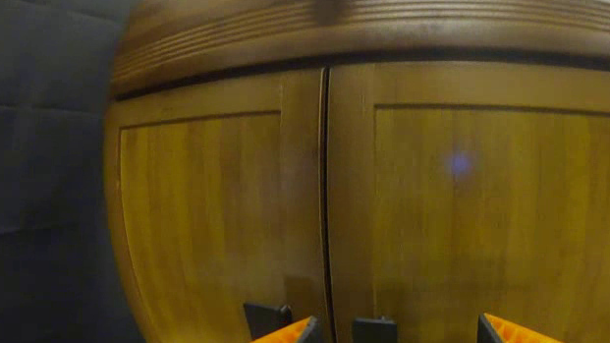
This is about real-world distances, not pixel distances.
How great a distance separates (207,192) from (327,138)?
9.2cm

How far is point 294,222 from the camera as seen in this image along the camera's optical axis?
17.3 centimetres

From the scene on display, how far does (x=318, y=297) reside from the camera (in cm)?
17.0

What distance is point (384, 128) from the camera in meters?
0.15

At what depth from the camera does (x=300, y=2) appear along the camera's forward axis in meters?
0.17

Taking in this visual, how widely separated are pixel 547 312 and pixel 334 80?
18.5cm

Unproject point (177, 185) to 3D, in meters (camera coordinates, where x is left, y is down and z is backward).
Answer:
(0.093, 0.010, -0.214)

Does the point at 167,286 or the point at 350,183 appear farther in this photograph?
the point at 167,286

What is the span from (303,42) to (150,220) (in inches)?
7.37

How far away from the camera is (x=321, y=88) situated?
0.16m

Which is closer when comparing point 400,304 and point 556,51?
point 556,51

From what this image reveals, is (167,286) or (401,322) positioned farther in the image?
(167,286)

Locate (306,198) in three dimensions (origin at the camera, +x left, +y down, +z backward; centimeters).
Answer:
(-0.1, 1.6, -16.9)

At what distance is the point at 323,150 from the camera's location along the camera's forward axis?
0.16 meters

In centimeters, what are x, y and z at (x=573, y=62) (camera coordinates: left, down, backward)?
(-12.7, -6.6, -10.5)

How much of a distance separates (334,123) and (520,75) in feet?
0.32

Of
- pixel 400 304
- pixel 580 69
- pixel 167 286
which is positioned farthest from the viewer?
pixel 167 286

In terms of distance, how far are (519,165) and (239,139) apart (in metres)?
0.15

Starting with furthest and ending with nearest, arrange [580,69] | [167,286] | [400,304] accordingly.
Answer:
[167,286]
[400,304]
[580,69]

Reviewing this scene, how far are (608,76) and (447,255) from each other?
0.453 ft

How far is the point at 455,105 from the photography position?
0.13 metres

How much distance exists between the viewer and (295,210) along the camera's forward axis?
0.17 metres

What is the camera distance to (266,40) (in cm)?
17.5
